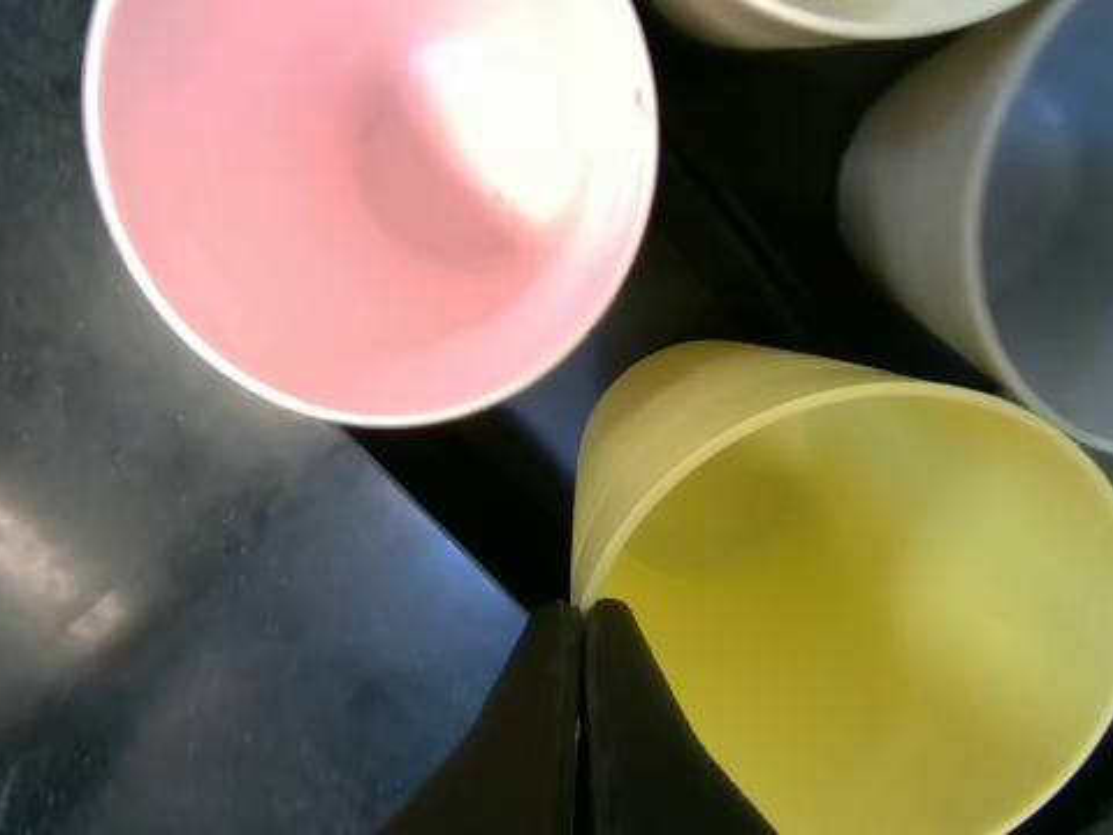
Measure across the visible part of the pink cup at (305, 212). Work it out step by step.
Real size: about 6.9 cm
Opposite edges: (105, 212), (645, 212)
Size in the image = 645 - 105 = 540 px
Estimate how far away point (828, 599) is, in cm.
15.4
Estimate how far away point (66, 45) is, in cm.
18.0
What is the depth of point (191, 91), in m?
0.106
